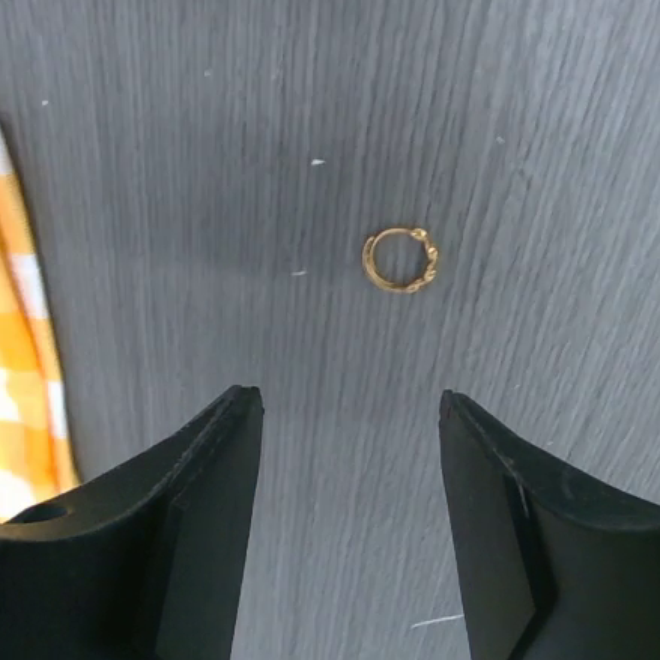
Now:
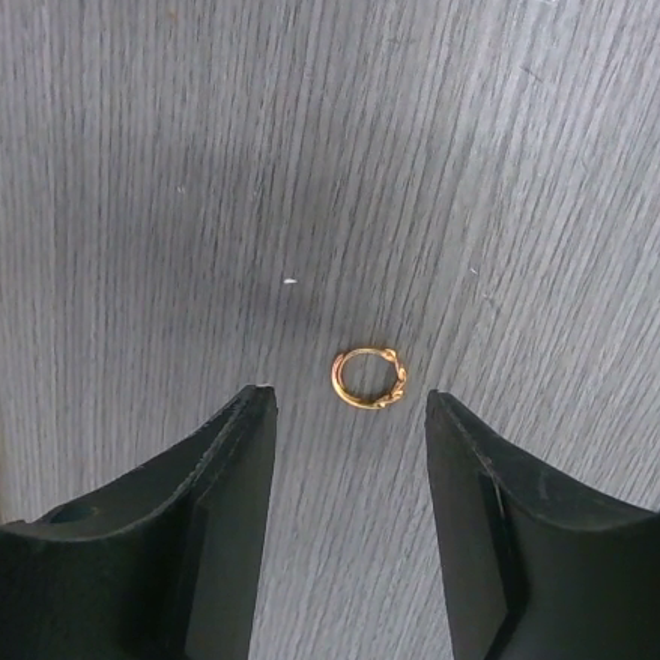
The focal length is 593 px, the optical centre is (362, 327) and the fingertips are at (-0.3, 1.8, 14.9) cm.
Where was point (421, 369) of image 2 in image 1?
[453, 249]
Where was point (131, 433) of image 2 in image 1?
[180, 326]
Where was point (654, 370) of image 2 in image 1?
out of view
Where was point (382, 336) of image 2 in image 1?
[411, 214]
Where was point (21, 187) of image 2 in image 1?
[64, 82]
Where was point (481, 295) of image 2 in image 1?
[510, 166]
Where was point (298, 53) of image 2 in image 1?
out of view
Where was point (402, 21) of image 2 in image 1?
out of view
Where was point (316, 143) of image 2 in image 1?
[333, 13]
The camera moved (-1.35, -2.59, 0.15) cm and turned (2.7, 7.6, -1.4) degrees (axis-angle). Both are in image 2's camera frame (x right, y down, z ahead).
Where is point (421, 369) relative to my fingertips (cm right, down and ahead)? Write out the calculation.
In image 1: (453, 249)
Lens distortion: small
Without the rotation = (453, 249) rotated by (-2.7, -7.6, 1.4) degrees = (375, 279)
Disparity in y = 279 - 369 = -90 px
Pixels from centre = 279 - 327 = -48 px
Depth = (focal length * move down - pixels from centre * move ahead) / disparity = (593 * (-2.59) - (-48) * 0.15) / (-90) = (-1535.87 - (-7.2)) / (-90) = -1528.67 / (-90) = 17.0 cm
Right of the camera = (x - centre x) * depth / focal length = (421 - 362) * 17.0 / 593 = 1.7 cm
Down from the camera = (y - centre y) * depth / focal length = (369 - 327) * 17.0 / 593 = 1.2 cm
From the fingertips = (right, down, depth) - fingertips = (1.7, 1.2, 17.0) - (-0.3, 1.8, 14.9) = (2.0, -0.6, 2.1) cm
Is that point where the fingertips would close? no
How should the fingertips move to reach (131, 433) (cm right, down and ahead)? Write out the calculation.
In image 1: (180, 326)
Lens distortion: small
Without the rotation = (180, 326) rotated by (-2.7, -7.6, 1.4) degrees = (89, 349)
Disparity in y = 349 - 433 = -84 px
Pixels from centre = 349 - 327 = 22 px
Depth = (focal length * move down - pixels from centre * move ahead) / disparity = (593 * (-2.59) - 22 * 0.15) / (-84) = (-1535.87 - 3.3) / (-84) = -1539.17 / (-84) = 18.3 cm
Right of the camera = (x - centre x) * depth / focal length = (131 - 362) * 18.3 / 593 = -7.1 cm
Down from the camera = (y - centre y) * depth / focal length = (433 - 327) * 18.3 / 593 = 3.3 cm
From the fingertips = (right, down, depth) - fingertips = (-7.1, 3.3, 18.3) - (-0.3, 1.8, 14.9) = (-6.8, 1.5, 3.4) cm
Is that point where the fingertips would close? no
